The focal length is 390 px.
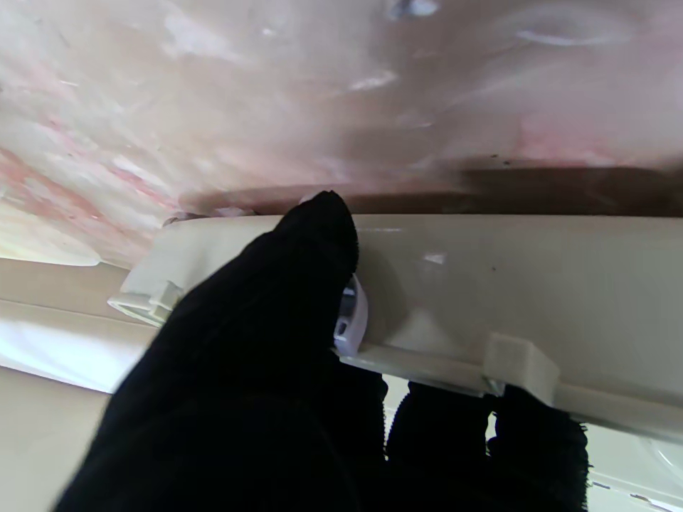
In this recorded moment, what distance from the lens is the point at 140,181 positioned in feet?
0.693

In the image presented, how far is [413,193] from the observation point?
149 millimetres

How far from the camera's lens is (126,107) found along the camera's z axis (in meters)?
0.153

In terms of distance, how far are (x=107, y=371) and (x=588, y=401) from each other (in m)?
0.461

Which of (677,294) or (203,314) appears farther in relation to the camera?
(677,294)

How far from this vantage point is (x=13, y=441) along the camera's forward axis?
1.281ft

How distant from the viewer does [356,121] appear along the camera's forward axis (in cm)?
12.5

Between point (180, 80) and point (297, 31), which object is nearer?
point (297, 31)

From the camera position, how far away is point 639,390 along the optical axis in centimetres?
8.6

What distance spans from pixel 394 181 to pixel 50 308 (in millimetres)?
495

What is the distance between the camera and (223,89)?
0.129 meters

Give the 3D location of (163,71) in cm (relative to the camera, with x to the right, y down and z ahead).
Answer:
(-6.1, -6.3, 12.9)

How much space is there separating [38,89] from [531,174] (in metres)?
0.199

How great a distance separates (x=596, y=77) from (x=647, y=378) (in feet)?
0.219

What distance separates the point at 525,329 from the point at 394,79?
73mm

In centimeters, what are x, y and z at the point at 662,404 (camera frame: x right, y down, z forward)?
(6.5, 3.0, 8.2)

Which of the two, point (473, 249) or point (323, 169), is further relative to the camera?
point (323, 169)

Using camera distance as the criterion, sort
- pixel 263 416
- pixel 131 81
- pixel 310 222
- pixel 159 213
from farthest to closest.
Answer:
pixel 159 213 → pixel 131 81 → pixel 310 222 → pixel 263 416

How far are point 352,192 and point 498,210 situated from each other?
0.180ft

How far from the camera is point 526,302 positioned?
0.101 metres

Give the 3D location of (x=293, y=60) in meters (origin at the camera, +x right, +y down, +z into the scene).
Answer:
(-0.014, -0.055, 0.110)

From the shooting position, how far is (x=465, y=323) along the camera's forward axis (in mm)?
106

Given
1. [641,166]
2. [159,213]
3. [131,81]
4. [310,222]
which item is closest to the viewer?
[310,222]
